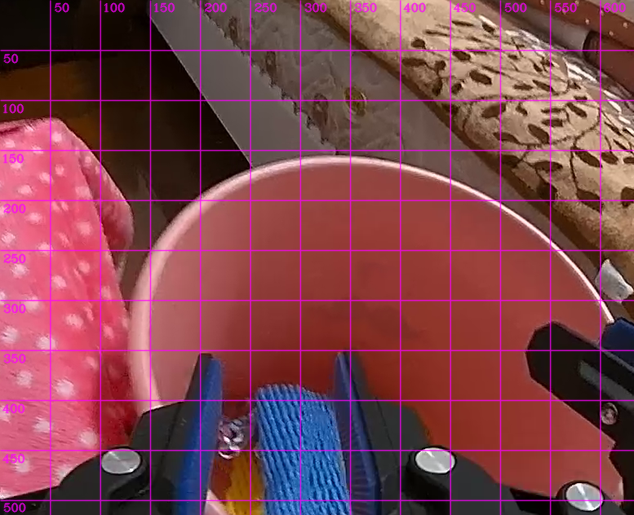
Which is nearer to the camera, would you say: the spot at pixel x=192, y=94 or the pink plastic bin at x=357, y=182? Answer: the pink plastic bin at x=357, y=182
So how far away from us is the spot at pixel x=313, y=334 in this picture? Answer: 33.2 cm
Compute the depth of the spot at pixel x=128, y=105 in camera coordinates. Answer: 115.2 cm
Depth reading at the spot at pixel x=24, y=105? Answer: 106.6 cm
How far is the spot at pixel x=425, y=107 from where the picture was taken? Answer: 50.4 cm
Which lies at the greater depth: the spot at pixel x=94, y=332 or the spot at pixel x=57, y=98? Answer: the spot at pixel x=57, y=98
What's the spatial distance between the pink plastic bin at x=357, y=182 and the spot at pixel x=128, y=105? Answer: 106.6 cm
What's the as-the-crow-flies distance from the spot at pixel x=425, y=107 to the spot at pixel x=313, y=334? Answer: 29.4 cm
